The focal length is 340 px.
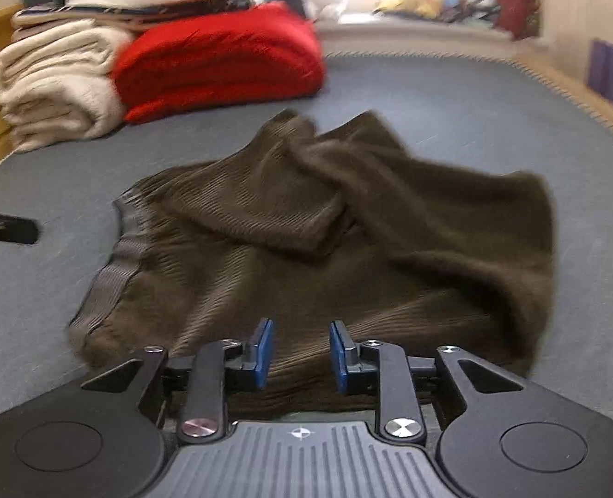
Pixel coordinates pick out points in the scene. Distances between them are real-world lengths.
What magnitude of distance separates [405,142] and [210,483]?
26.79 inches

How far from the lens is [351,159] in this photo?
434 mm

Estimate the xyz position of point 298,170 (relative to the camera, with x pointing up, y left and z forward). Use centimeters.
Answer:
(10.2, 1.1, 44.3)

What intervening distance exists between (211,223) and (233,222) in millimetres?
33

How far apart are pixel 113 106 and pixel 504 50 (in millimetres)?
1522

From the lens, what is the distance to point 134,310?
0.339 m

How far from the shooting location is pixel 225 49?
29.31 inches

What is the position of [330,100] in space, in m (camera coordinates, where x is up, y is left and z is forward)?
(0.388, -0.062, 0.850)

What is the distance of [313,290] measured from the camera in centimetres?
34.5

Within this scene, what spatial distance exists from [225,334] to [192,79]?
0.780 metres

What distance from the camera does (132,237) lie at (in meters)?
0.422

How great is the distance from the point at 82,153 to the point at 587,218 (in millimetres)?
1224

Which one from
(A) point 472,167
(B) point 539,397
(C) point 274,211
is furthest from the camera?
(A) point 472,167

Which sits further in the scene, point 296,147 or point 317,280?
point 296,147

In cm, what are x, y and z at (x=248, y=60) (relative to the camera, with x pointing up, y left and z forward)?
(47.4, 14.5, 77.1)

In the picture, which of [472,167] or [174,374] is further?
[472,167]

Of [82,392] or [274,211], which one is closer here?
[82,392]

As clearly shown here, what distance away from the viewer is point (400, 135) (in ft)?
2.200

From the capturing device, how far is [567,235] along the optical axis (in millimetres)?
414

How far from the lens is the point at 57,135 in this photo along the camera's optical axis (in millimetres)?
929

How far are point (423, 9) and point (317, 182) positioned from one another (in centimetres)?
134.5

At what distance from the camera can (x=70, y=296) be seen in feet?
1.405

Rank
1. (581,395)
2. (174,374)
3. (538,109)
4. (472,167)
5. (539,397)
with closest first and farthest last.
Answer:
1. (539,397)
2. (174,374)
3. (581,395)
4. (472,167)
5. (538,109)
